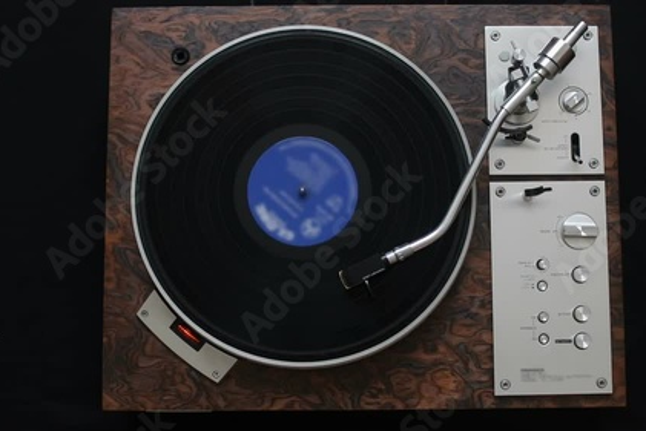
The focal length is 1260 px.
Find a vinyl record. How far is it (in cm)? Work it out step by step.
Pixel: (298, 195)
Edge pixels: (227, 352), (372, 39)
Size in the image = √((372 − 227)² + (352 − 39)²) = 345 px
Physical size ≈ 30.6 cm
Depth = focal length × physical size / size in the image = 1260 × 30.6 / 345 = 111.8 cm
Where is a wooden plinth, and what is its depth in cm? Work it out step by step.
Pixel: (453, 322)
Edge pixels: (108, 226), (619, 217)
Size in the image = √((619 − 108)² + (226 − 217)²) = 511 px
Physical size ≈ 45.9 cm
Depth = focal length × physical size / size in the image = 1260 × 45.9 / 511 = 113.2 cm
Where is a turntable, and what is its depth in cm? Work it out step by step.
Pixel: (361, 207)
Edge pixels: (108, 207), (614, 212)
Size in the image = √((614 − 108)² + (212 − 207)²) = 506 px
Physical size ≈ 45.2 cm
Depth = focal length × physical size / size in the image = 1260 × 45.2 / 506 = 112.6 cm
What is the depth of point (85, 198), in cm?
128.5
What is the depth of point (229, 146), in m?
1.124
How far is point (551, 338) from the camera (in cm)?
112.6
